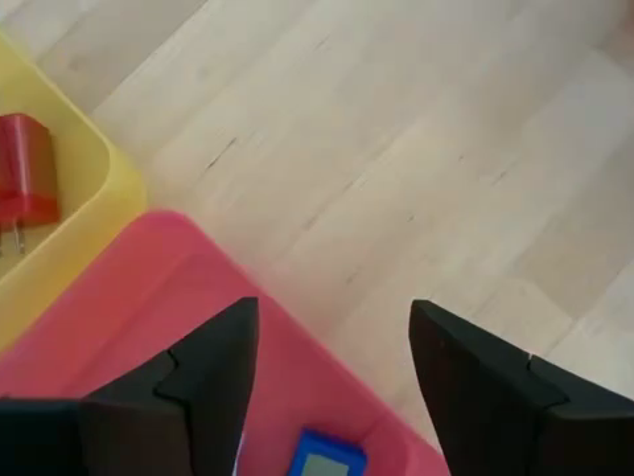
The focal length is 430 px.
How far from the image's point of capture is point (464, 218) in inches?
9.68

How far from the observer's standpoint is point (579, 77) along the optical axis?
0.260 metres

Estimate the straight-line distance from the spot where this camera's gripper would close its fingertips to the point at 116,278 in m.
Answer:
0.126

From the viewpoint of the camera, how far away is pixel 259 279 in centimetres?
23.6

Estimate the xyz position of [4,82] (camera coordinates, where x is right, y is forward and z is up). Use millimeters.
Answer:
(-186, 243, 93)

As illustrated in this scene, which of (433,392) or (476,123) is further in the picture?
(476,123)

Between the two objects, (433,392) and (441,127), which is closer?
(433,392)

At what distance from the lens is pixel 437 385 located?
9.0cm

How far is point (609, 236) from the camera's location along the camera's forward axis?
0.815 feet

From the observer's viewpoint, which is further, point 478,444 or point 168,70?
point 168,70

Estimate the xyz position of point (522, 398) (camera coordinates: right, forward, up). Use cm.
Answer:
(3.0, 6.3, -2.3)

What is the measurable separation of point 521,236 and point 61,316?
0.774 ft

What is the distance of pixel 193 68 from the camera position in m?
0.250

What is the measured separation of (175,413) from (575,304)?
249mm

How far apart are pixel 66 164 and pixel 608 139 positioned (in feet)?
1.030

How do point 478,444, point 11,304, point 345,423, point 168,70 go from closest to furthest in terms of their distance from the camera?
point 478,444
point 11,304
point 345,423
point 168,70

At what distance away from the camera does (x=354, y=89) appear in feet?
0.829

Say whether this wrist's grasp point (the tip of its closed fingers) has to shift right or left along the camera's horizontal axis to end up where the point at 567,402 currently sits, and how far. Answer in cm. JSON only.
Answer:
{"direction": "right", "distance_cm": 3.1}

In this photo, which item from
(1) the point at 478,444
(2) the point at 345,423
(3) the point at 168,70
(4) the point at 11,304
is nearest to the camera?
(1) the point at 478,444

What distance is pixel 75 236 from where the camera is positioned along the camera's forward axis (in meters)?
0.183

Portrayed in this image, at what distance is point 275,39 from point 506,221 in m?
0.171

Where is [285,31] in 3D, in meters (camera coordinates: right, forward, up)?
(-0.019, 0.255, 0.124)

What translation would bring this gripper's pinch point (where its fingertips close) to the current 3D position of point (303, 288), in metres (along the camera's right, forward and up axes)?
(-0.012, 0.127, -0.008)

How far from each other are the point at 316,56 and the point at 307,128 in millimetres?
45

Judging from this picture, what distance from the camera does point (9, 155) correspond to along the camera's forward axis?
0.689ft

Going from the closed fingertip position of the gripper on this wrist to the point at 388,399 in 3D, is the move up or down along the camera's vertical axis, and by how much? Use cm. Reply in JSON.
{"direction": "down", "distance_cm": 6.7}

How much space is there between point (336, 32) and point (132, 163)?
14.3 cm
